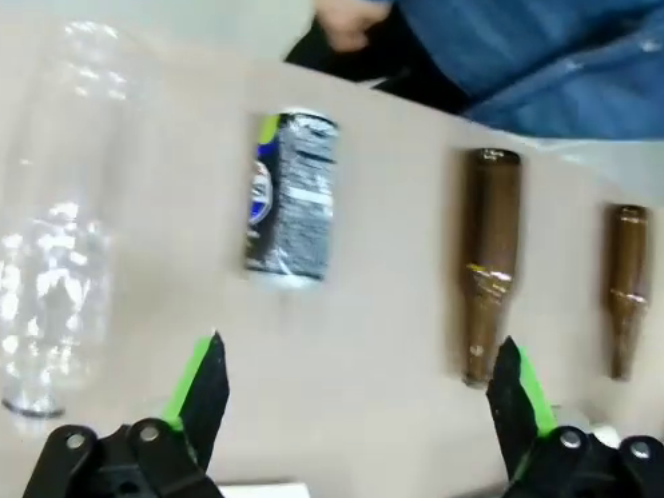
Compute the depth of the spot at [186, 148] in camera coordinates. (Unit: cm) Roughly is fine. Its depth is about 27 centimetres.
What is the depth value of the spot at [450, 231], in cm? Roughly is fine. Somewhere near 35 centimetres.
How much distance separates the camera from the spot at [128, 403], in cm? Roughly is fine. About 24 centimetres.
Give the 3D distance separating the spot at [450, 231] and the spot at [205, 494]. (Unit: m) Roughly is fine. My estimate is 0.30 metres.
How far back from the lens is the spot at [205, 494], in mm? The camera is 79 millimetres from the spot at [205, 494].
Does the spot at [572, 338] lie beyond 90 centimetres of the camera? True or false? false
